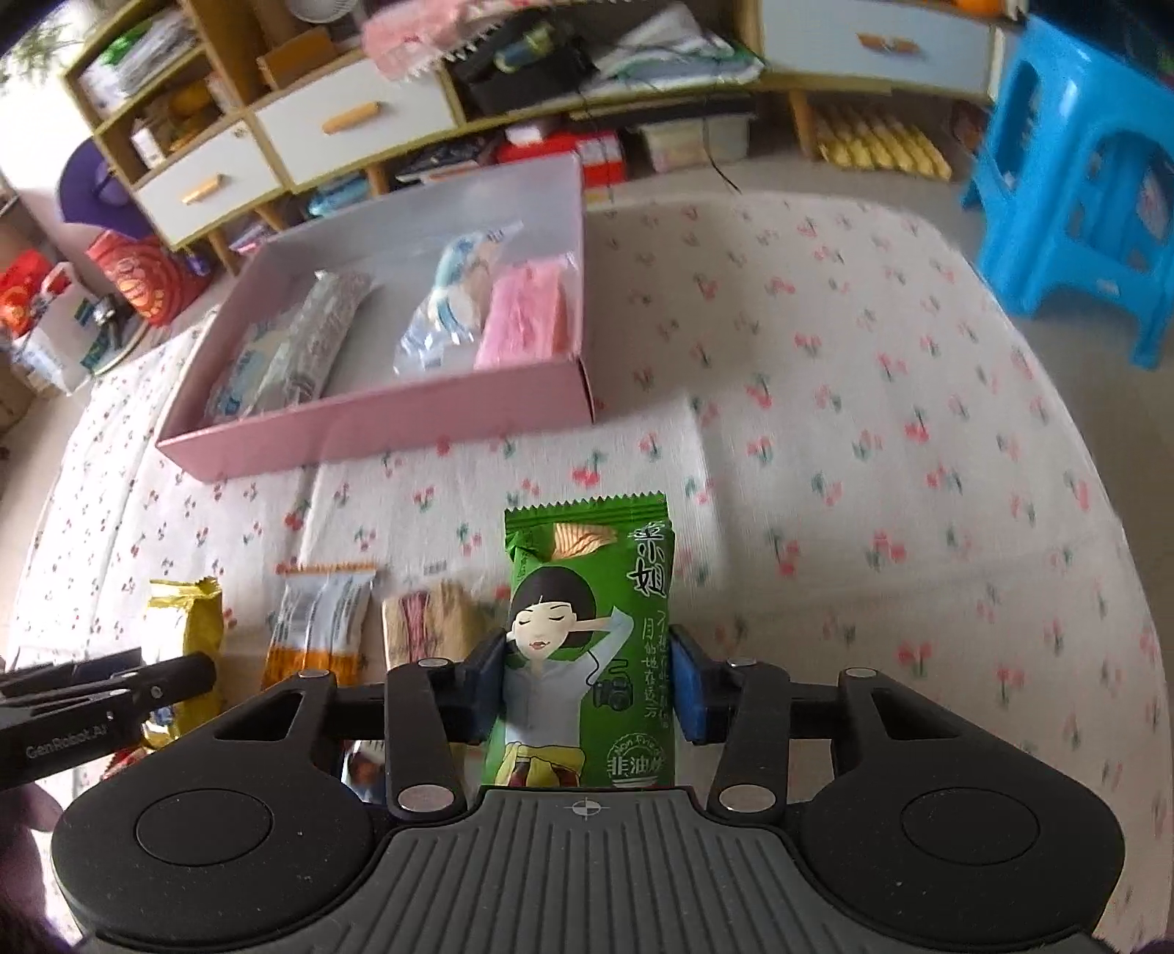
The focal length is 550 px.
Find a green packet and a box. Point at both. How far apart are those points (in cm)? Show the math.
Green packet: pixel (585, 684), depth ≈ 11.6 cm
Box: pixel (393, 236), depth ≈ 34.1 cm
Offset in the image plane ≈ 27.0 cm
Depth offset = 34.1 - 11.6 = 22.5 cm
Distance = √(offset in the image plane² + depth offset²) = √(27.0² + 22.5²) = 35.1 cm
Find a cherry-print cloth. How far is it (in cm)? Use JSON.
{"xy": [878, 478], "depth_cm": 20.4}
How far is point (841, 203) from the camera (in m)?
0.298
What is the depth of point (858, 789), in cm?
5.4
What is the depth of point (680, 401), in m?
0.240
